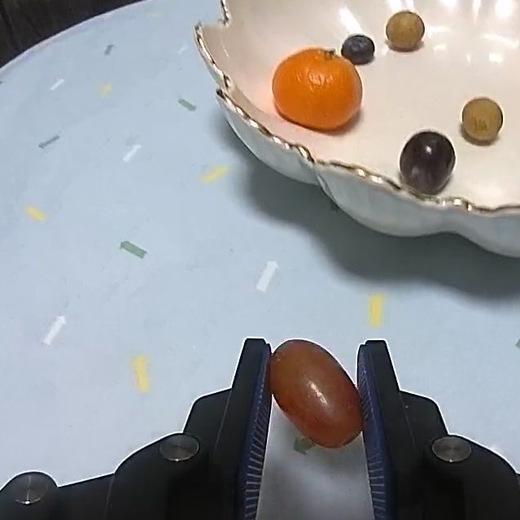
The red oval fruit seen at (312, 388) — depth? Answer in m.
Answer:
0.11 m.
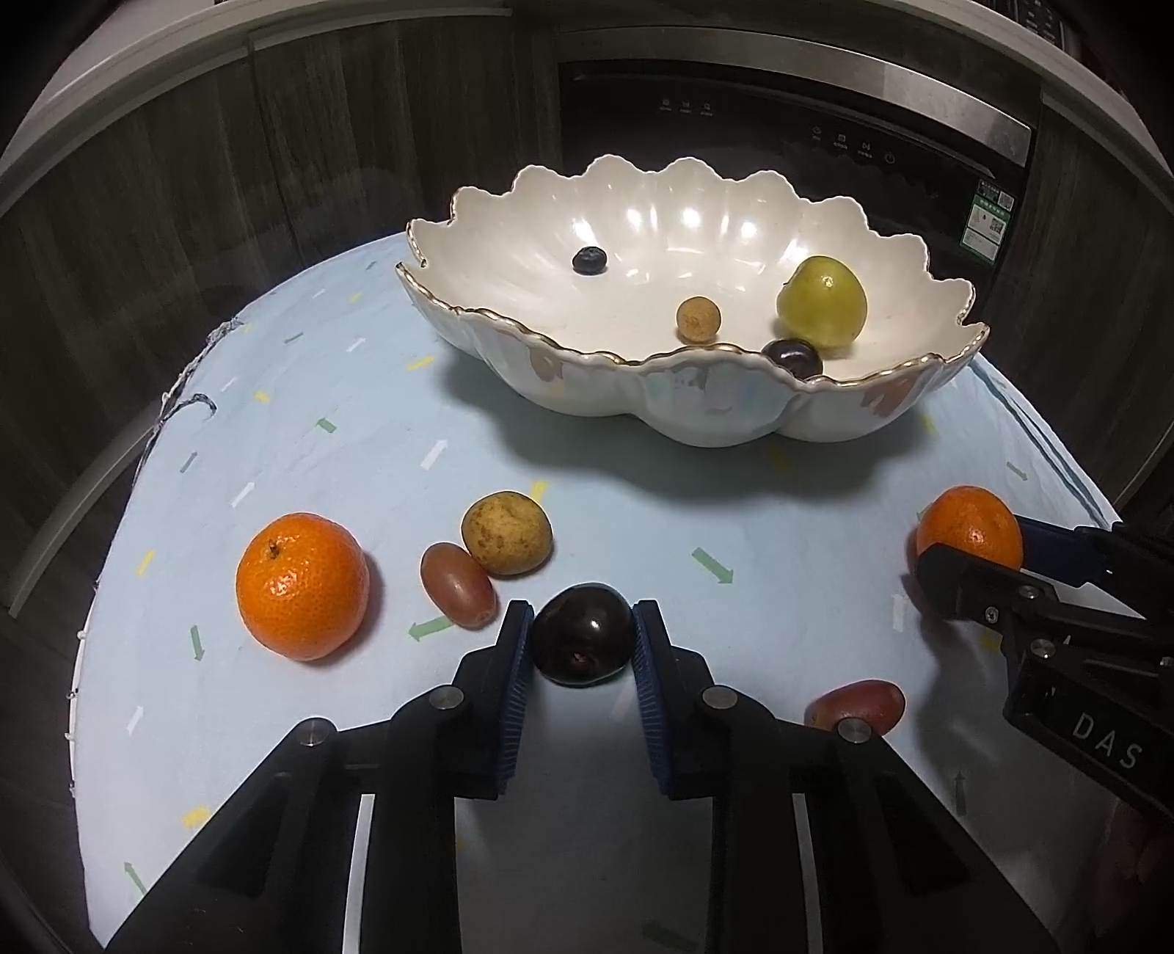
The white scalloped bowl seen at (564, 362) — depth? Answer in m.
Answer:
0.12 m.
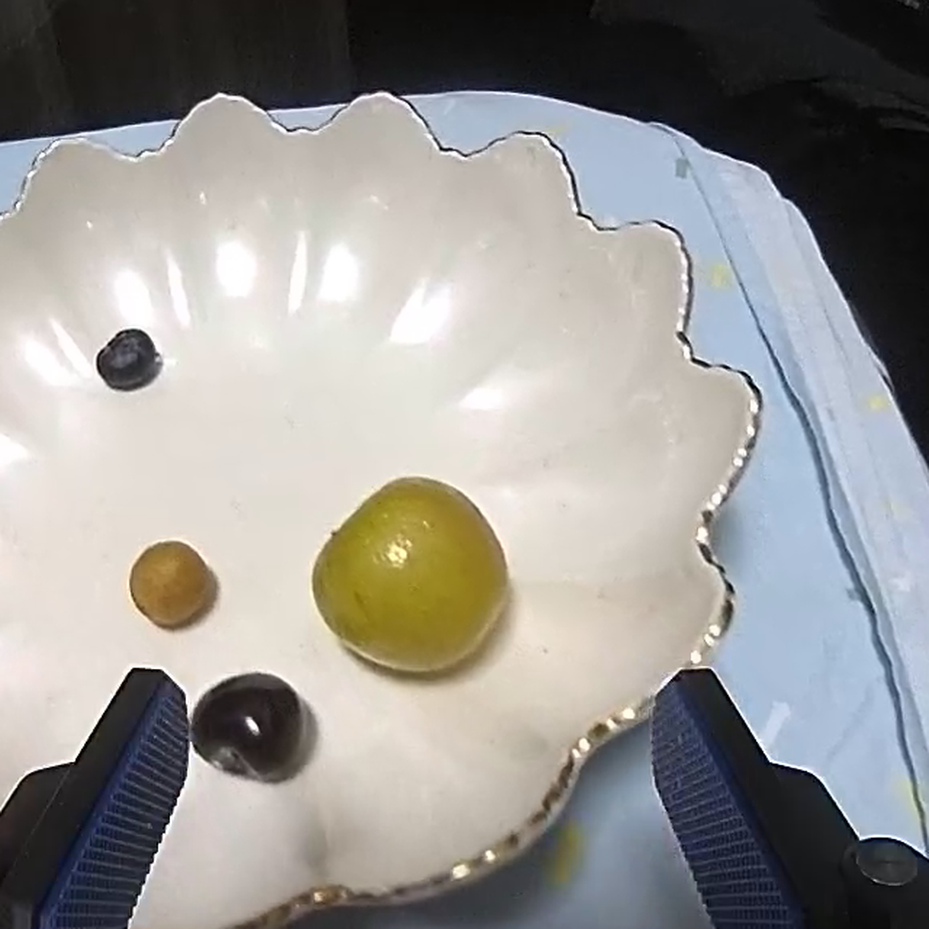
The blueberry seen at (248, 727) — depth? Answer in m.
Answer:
0.20 m.
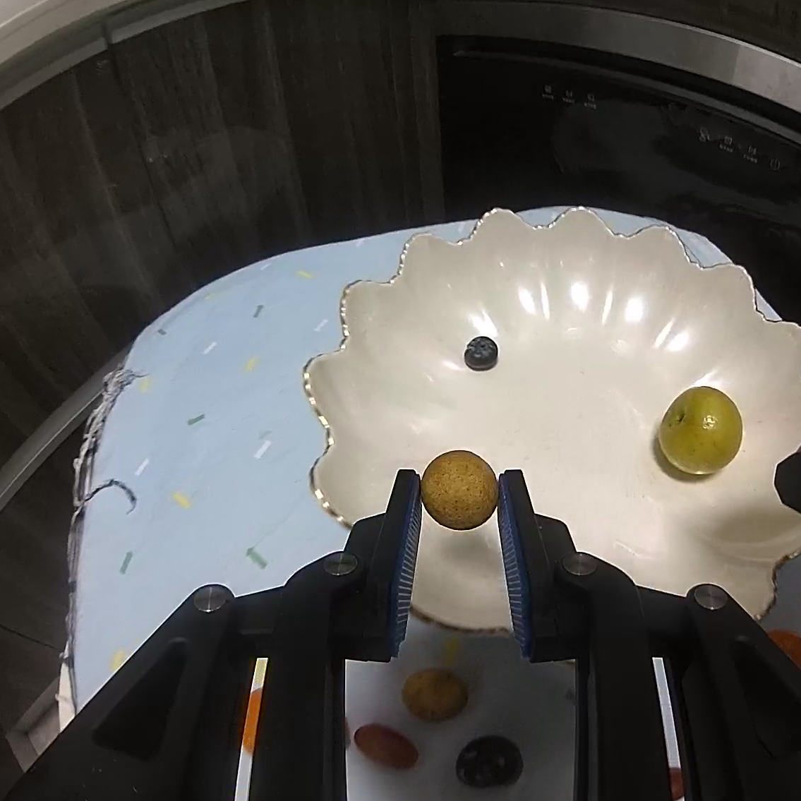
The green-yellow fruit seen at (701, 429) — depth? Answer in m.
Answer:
0.19 m.
